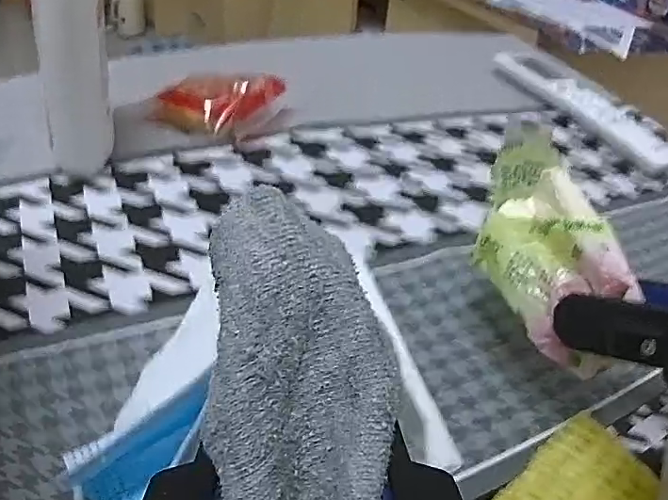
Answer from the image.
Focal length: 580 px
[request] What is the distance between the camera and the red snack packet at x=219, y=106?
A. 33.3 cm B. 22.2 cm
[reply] A
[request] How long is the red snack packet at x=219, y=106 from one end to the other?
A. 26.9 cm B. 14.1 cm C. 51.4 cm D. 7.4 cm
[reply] D
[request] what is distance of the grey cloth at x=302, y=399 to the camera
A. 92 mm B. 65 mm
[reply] A
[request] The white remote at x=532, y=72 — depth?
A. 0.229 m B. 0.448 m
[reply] B
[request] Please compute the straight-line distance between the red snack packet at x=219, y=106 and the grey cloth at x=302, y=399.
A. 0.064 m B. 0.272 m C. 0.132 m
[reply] B
